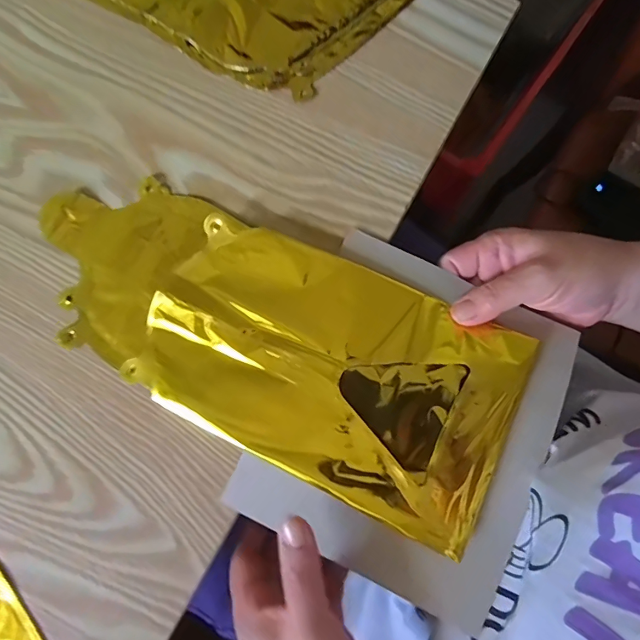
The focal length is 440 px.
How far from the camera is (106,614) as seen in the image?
255 millimetres

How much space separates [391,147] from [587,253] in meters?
0.15

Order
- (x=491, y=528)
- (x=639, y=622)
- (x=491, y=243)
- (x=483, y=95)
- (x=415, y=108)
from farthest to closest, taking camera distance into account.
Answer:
(x=483, y=95)
(x=415, y=108)
(x=491, y=243)
(x=491, y=528)
(x=639, y=622)

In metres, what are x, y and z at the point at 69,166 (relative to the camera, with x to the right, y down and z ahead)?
(-0.176, -0.108, 0.310)

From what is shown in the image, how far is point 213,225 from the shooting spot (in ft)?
0.93

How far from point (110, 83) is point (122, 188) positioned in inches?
3.35

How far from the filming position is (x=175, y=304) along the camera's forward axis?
0.914 feet

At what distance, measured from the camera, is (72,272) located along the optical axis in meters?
0.30

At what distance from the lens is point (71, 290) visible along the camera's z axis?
0.960 feet

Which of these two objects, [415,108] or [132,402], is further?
[415,108]

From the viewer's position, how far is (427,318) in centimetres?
27.6

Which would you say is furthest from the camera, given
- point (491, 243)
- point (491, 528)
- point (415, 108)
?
point (415, 108)

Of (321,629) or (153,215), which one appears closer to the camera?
(321,629)

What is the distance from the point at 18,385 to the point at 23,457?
0.149 feet

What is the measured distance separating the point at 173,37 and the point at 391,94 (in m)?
0.17

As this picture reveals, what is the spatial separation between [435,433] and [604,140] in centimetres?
76.4

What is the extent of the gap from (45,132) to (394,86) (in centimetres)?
25.4

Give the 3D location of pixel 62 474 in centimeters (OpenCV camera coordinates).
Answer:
(-15.9, 9.5, 27.2)

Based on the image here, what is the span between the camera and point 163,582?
10.17 inches

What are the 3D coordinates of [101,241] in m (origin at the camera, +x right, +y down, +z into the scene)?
(-0.147, -0.053, 0.298)

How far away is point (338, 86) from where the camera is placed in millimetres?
322

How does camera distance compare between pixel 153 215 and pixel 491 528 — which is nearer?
pixel 491 528

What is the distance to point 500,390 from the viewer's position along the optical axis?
10.42 inches
